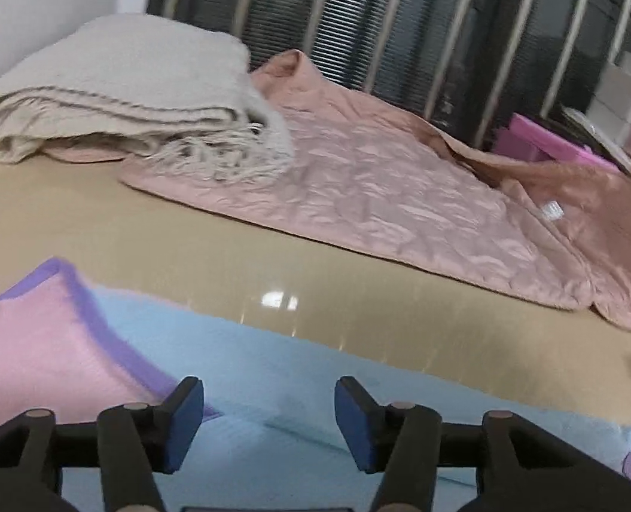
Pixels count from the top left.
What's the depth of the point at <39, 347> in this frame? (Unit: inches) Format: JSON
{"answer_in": 7.7}
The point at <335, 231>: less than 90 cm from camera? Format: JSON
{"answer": true}
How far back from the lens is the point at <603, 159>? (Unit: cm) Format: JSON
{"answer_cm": 70.2}
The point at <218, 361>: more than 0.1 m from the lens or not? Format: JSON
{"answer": true}
